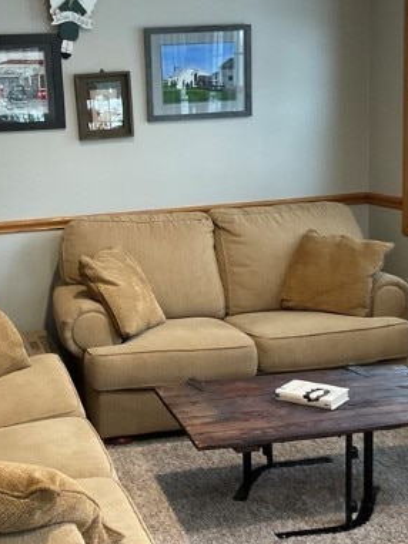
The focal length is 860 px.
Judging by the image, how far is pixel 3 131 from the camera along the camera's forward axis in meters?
4.36

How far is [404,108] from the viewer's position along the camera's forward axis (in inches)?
180

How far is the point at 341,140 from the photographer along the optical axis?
4.95 m

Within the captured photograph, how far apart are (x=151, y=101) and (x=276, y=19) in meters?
0.83

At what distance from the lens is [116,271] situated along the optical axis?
397 cm

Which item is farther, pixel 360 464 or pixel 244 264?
pixel 244 264

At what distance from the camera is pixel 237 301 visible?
4.40 metres

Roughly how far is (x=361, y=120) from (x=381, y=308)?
4.33 ft

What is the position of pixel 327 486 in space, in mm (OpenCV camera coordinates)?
(469, 820, 3306)

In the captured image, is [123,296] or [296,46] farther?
[296,46]

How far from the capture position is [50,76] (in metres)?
4.39

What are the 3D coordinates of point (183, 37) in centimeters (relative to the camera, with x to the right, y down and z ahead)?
(-11, -123, 456)

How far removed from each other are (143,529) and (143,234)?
2.45 metres

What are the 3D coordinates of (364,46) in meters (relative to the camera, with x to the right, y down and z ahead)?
(0.89, -1.25, 4.90)

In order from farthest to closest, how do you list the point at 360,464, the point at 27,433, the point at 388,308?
the point at 388,308
the point at 360,464
the point at 27,433

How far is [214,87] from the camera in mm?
4650

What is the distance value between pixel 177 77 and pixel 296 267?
1.19 m

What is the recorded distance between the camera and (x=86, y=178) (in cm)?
453

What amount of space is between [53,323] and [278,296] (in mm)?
1213

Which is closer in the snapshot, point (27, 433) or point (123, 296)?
point (27, 433)

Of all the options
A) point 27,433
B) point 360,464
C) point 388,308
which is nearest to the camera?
point 27,433

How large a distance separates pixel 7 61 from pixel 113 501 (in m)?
2.79

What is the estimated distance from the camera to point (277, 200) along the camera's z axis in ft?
16.0
